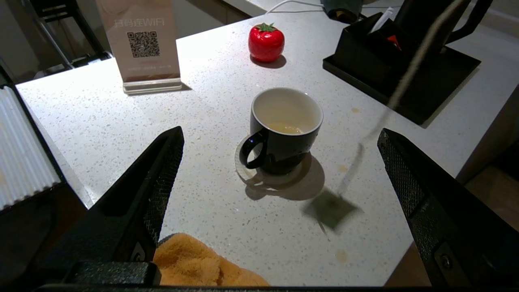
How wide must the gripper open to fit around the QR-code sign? ~4.4cm.
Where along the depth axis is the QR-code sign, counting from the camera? ~42.7cm.
